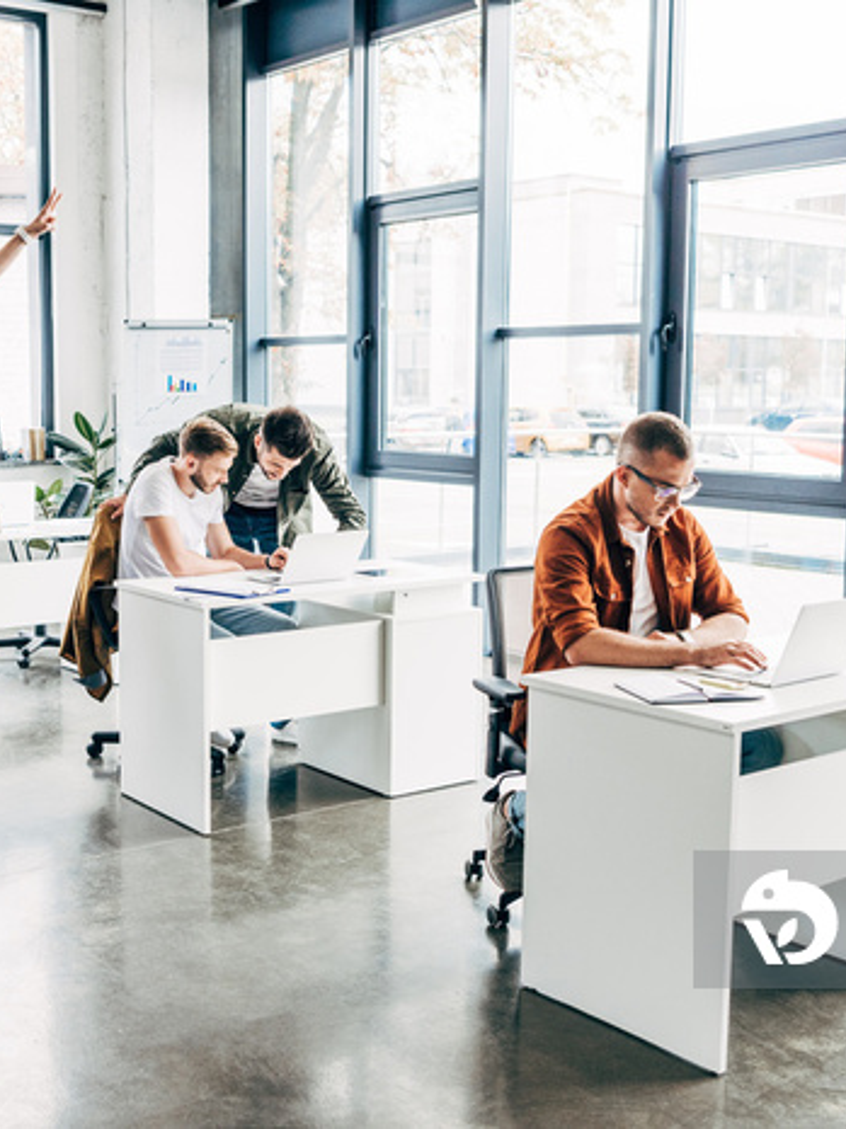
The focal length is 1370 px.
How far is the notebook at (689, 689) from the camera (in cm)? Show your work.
Opposite edges: (618, 689), (760, 689)
True size ≈ 30.6 cm
Size in pixels = 760 − 618 = 142 px
Distance from the camera = focal length × true size ÷ size in pixels = 1370 × 30.6 ÷ 142 = 295.2 cm
